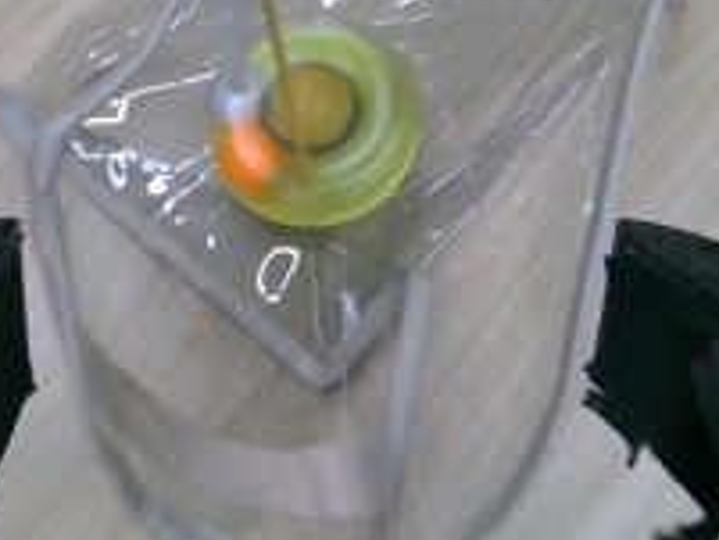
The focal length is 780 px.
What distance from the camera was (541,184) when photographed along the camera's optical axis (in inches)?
14.27

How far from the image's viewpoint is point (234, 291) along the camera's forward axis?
0.345 m

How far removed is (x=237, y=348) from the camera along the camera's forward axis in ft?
1.127

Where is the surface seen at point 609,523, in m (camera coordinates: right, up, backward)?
(0.100, -0.103, -0.341)

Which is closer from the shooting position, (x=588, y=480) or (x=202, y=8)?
(x=588, y=480)

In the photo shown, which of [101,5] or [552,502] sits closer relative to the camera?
[552,502]

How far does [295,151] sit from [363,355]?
0.096 metres

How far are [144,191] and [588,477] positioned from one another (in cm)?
22.8

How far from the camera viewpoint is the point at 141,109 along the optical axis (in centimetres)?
35.8

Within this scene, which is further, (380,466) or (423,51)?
(423,51)

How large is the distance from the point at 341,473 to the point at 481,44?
215 mm

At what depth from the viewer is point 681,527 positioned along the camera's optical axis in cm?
34.0

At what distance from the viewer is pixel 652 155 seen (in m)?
0.368

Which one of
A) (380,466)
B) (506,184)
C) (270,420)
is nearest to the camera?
(380,466)

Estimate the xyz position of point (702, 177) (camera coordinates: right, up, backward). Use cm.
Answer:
(15.0, 4.2, -36.7)

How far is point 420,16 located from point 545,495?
0.222m

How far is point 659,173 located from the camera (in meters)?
0.366

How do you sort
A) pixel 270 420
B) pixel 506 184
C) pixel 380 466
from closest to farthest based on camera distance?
pixel 380 466
pixel 270 420
pixel 506 184

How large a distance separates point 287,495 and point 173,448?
0.301 feet

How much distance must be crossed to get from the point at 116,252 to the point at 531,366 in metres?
0.191

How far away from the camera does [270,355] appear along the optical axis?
344mm

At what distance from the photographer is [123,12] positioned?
366mm

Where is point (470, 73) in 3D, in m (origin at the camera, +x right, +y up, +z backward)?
(0.051, 0.092, -0.370)
